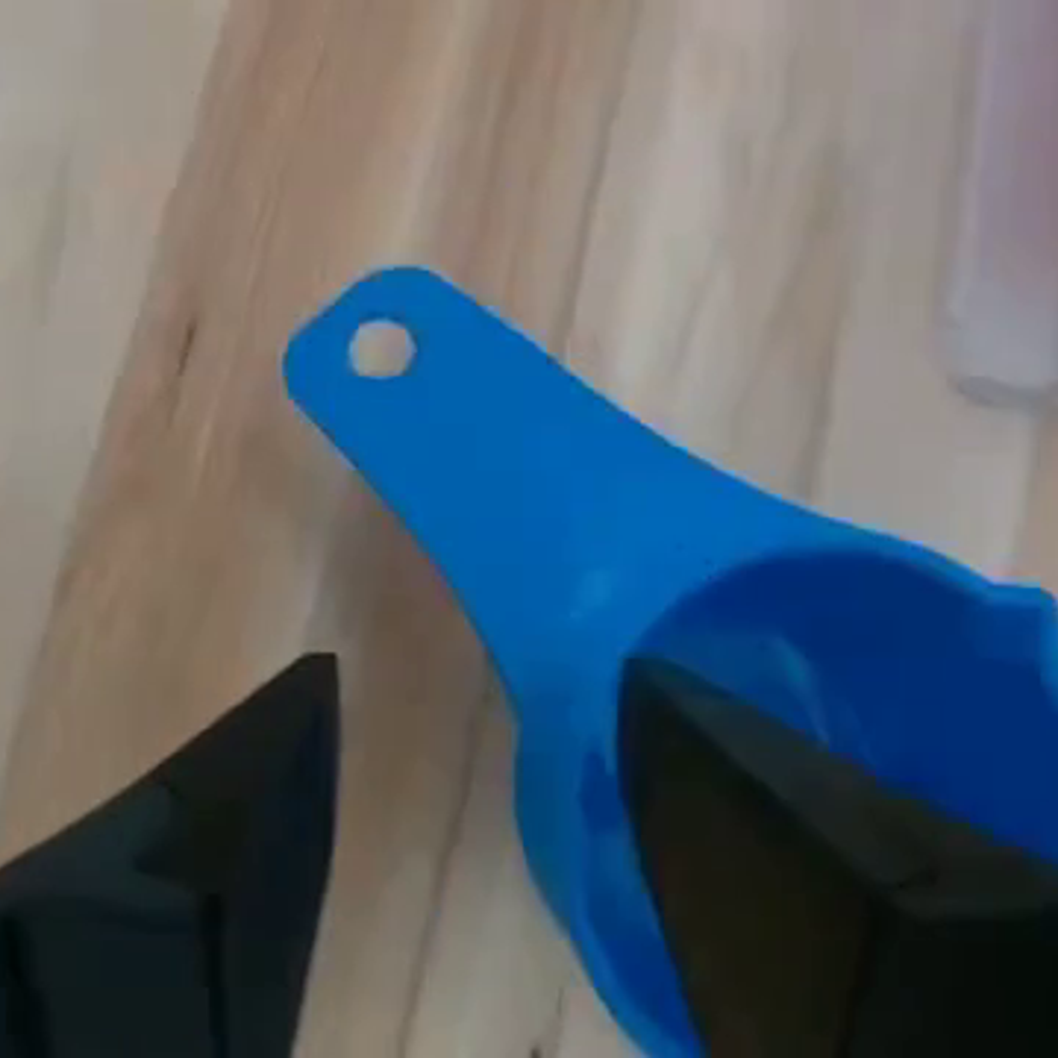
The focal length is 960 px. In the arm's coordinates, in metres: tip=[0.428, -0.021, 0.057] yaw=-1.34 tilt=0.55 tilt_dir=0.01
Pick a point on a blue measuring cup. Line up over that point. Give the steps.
Blue measuring cup: at (612, 553)
Spot straight below the gripper: (407, 710)
Offset right in the image: about 0.019 m
Offset up in the image: about 0.020 m
Image right, in the arm's axes = (cos(yaw), sin(yaw)) = (cos(-1.34), sin(-1.34)) = (0.229, -0.973)
Image up, in the arm's axes = (-sin(yaw), cos(yaw)) = (0.973, 0.229)
Move = offset right * image right + offset up * image up = 0.019 * (0.229, -0.973) + 0.020 * (0.973, 0.229) = (0.024, -0.014) m
Target = tip + move = (0.428, -0.021) + (0.024, -0.014) = (0.452, -0.035) m
Distance to move = sqrt(0.024^2 + (-0.014)^2) = 0.028 m
Lined up before the move (within 0.02 m)? 0.028 >= 0.02, so no
